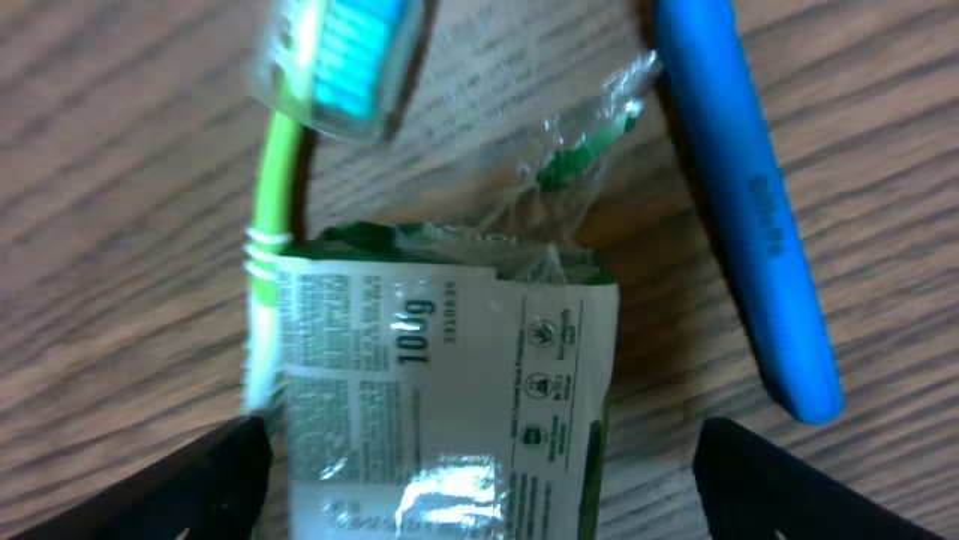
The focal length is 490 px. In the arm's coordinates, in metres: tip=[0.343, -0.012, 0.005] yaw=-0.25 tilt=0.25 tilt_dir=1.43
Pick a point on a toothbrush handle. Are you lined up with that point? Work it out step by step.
Toothbrush handle: pixel (700, 47)
Spot straight below the gripper: (474, 446)
Gap right in the picture ≈ 0.038 m
Gap up in the picture ≈ 0.074 m
Picture right, in the arm's axes = (cos(yaw), sin(yaw)) = (cos(-0.25), sin(-0.25)) = (0.969, -0.247)
Picture up, in the arm's axes = (-sin(yaw), cos(yaw)) = (0.247, 0.969)
Move = gap right · picture right + gap up · picture up = 0.038 · (0.969, -0.247) + 0.074 · (0.247, 0.969) = (0.055, 0.062) m
Target = tip + move = (0.343, -0.012) + (0.055, 0.062) = (0.398, 0.050) m
Distance to move = √(0.055² + 0.062²) = 0.083 m
Lined up (within 0.02 m)? 0.083 ≥ 0.02, so no
